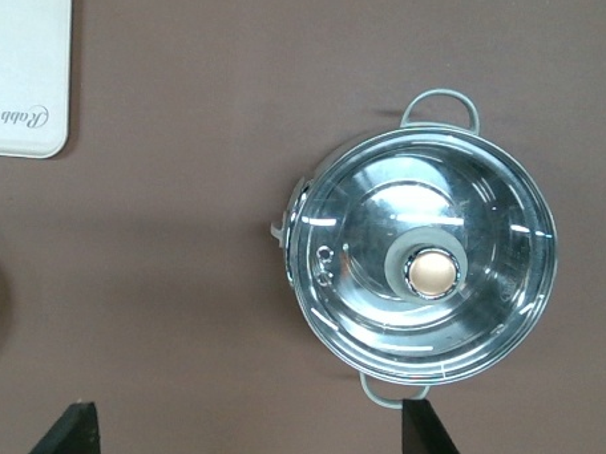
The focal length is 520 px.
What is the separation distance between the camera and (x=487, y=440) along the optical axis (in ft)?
2.087

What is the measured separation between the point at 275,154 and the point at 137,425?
0.387 meters

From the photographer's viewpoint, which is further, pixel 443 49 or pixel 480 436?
pixel 480 436

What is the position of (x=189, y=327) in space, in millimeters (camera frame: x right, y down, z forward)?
(-140, 124, 631)

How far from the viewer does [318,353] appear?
2.066 ft

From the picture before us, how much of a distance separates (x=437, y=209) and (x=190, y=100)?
1.008 ft

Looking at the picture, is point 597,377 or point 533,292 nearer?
point 533,292

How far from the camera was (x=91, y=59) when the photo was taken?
0.591 metres

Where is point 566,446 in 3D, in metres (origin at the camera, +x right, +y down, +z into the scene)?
(0.320, 0.267, 0.633)

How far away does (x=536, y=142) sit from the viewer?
58.7 centimetres

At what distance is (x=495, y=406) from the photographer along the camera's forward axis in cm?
63.0

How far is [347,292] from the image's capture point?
0.518m

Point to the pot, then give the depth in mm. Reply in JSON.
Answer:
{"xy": [424, 255], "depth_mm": 425}

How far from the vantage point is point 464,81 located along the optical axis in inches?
22.89

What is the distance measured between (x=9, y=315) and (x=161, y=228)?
9.07 inches

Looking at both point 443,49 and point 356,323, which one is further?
point 443,49

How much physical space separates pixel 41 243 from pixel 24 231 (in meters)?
0.026

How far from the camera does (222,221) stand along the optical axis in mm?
612
